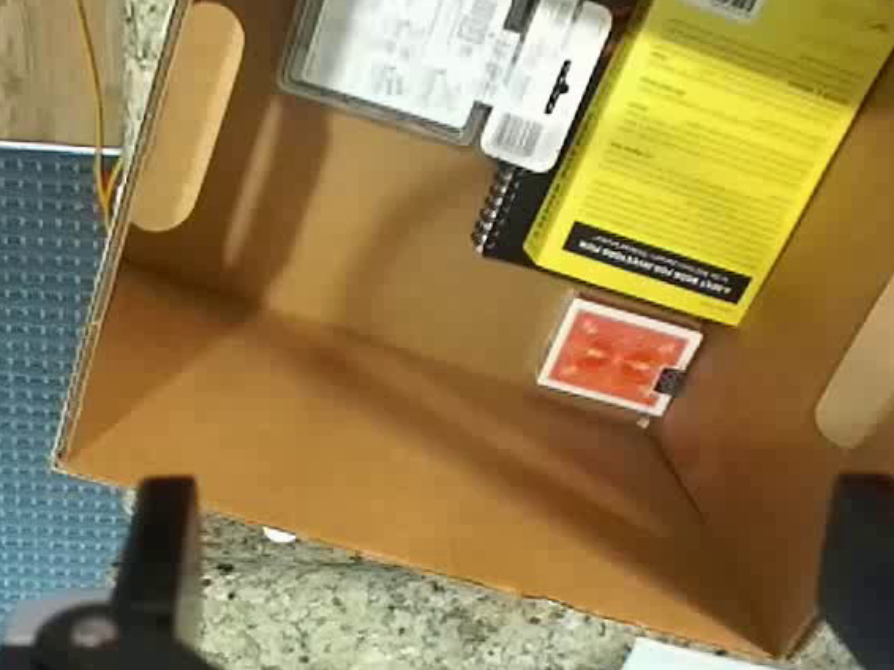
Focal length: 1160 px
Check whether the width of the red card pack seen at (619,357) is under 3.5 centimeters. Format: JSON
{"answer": false}
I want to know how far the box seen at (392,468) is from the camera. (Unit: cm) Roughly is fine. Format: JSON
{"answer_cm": 63}
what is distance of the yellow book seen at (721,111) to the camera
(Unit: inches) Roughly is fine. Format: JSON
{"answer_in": 26}
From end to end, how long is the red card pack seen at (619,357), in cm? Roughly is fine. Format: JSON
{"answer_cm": 9}
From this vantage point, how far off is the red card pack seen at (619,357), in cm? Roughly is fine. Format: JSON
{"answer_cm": 77}
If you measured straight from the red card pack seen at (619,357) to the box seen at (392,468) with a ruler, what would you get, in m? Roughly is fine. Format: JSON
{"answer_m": 0.22}
